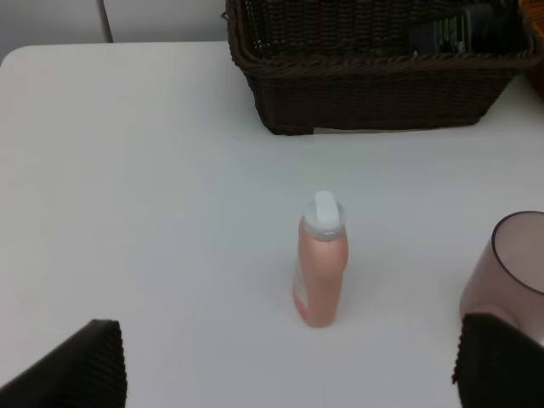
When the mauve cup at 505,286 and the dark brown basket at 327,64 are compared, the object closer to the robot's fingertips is the mauve cup.
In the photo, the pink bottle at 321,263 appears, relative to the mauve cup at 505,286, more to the left.
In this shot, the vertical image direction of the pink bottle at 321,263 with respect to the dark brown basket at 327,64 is down.
